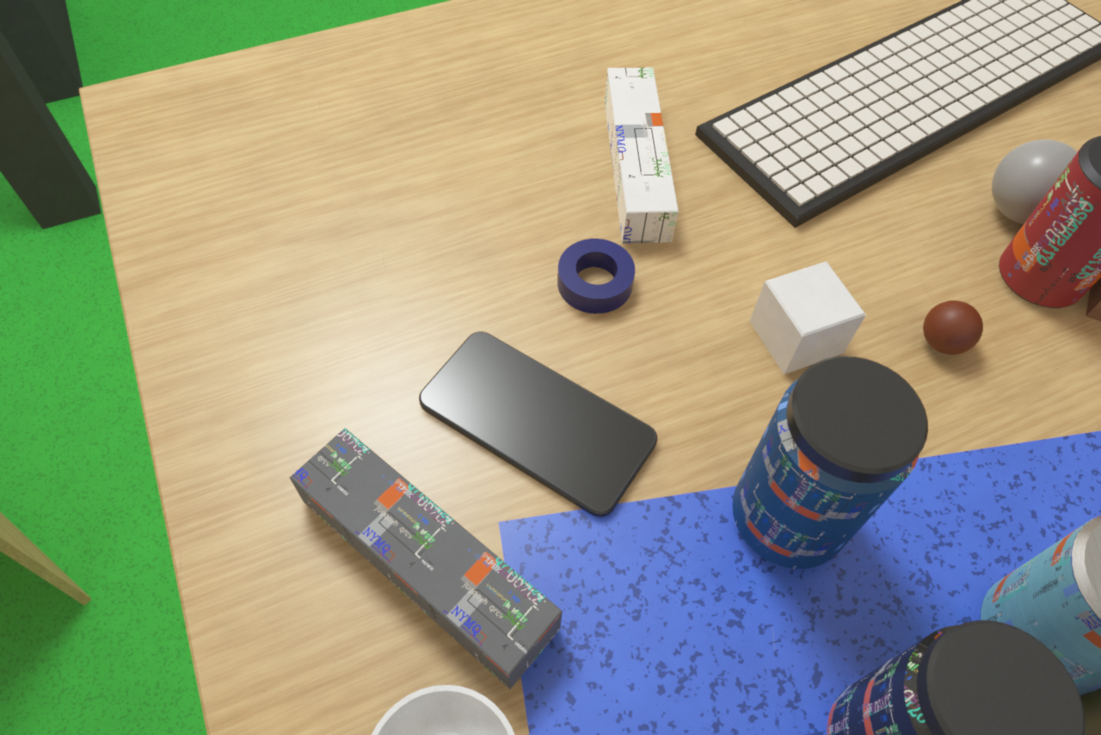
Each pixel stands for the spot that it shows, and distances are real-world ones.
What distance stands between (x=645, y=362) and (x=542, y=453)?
110mm

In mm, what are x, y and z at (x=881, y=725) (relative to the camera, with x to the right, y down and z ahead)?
(159, 171, 398)

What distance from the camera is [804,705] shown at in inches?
19.10

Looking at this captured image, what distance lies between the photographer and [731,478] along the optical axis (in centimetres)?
56.2

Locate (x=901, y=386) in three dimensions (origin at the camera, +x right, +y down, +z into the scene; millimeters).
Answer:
(184, 10, 436)

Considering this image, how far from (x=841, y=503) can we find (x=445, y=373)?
28.3 centimetres

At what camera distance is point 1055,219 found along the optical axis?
59.1 centimetres

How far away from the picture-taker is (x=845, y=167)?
69.9cm

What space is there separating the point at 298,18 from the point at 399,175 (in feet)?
5.935

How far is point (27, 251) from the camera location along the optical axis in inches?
70.60

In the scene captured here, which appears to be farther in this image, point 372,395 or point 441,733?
point 372,395

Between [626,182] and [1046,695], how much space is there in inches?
17.43

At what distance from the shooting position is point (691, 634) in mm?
505

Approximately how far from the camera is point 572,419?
1.882 ft

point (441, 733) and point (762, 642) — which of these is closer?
point (441, 733)

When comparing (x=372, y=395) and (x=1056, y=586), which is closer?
(x=1056, y=586)

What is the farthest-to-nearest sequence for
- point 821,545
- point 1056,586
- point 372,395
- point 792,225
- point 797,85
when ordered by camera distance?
point 797,85, point 792,225, point 372,395, point 821,545, point 1056,586

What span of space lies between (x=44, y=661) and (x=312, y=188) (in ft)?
3.586

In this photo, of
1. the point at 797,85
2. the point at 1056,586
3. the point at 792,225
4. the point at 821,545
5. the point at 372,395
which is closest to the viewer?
the point at 1056,586

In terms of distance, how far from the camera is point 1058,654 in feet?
1.470

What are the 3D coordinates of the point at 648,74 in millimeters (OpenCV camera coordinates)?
(85, -256, 726)

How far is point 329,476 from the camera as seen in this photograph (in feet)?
1.682

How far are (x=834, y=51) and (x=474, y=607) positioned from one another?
2.106 ft
